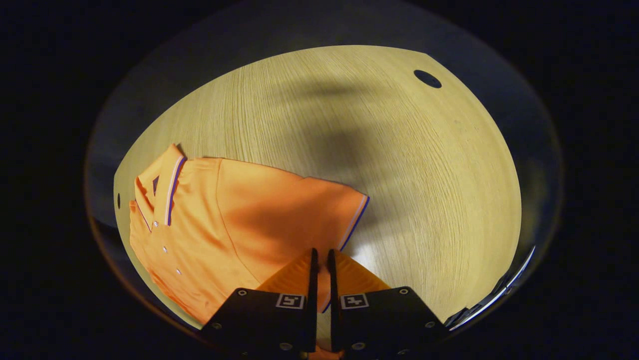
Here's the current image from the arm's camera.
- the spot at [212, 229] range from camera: 124 mm
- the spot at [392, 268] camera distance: 124 mm
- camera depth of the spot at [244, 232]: 133 mm
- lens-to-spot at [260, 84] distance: 162 mm
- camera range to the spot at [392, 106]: 150 mm
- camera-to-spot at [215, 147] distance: 150 mm
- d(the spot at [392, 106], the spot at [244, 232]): 216 mm
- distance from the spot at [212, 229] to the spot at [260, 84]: 203 mm
